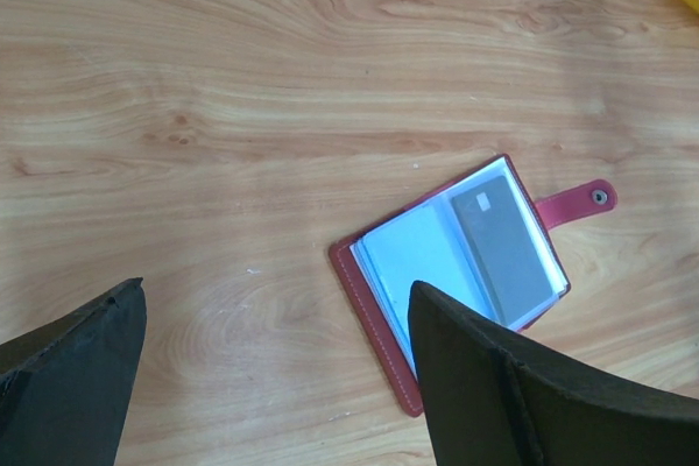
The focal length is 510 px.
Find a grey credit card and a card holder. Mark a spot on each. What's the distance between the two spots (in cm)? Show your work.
Grey credit card: at (486, 206), depth ~ 31.5 cm
Card holder: at (437, 241), depth ~ 29.4 cm
Offset in the image plane ~ 4.3 cm
Depth offset = 31.5 - 29.4 = 2.1 cm
Distance = sqrt(offset in the image plane**2 + depth offset**2) = sqrt(4.3**2 + 2.1**2) = 4.8 cm
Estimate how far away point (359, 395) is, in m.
0.268
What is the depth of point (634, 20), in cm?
43.5
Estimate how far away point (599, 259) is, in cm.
36.3
